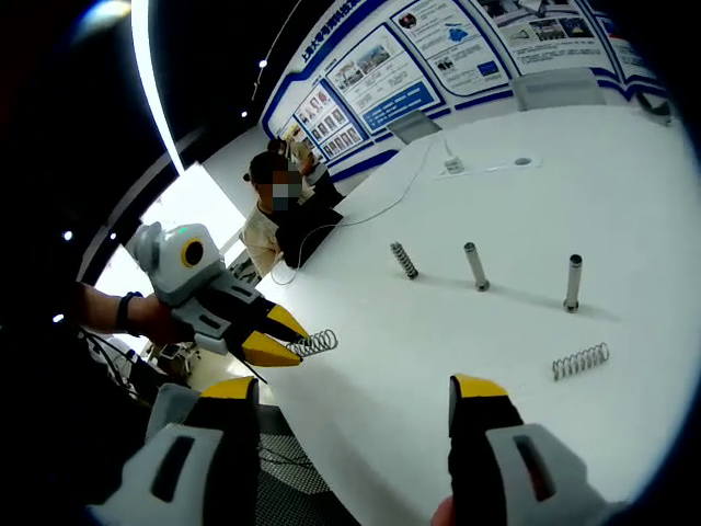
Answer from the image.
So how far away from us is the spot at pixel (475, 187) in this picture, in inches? 15.0 in.
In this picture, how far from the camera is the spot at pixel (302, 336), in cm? 18.9 cm.
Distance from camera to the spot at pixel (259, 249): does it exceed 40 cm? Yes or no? Yes.
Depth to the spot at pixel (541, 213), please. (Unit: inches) 9.1 in.
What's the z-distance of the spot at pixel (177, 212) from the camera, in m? 3.254 m.
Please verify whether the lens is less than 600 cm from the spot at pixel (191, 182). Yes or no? Yes.
